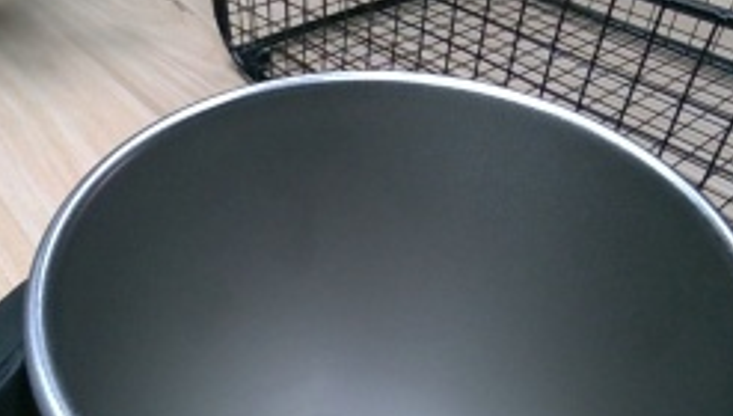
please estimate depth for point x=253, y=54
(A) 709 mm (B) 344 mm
B
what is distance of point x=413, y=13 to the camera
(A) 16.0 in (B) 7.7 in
A
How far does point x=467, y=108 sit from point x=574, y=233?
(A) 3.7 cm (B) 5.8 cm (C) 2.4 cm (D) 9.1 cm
C
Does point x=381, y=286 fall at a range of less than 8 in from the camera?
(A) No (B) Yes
B
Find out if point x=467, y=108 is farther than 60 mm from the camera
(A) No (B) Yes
B
